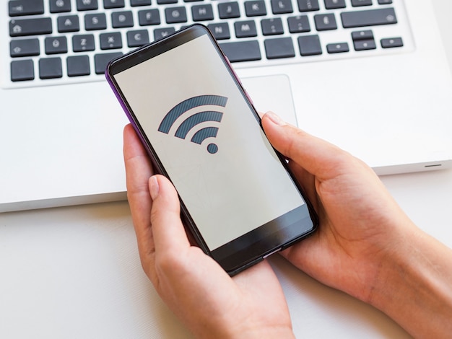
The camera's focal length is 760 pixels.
camera range to the keyboard key near (369, 17): 53.5 centimetres
viewer distance to the smartphone near (211, 149): 48.6 centimetres
pixel (204, 107) camera distance: 48.7 centimetres
pixel (273, 243) camera distance: 48.1 centimetres
pixel (219, 23) camera range: 52.7 centimetres
depth of pixel (100, 81): 51.4 centimetres
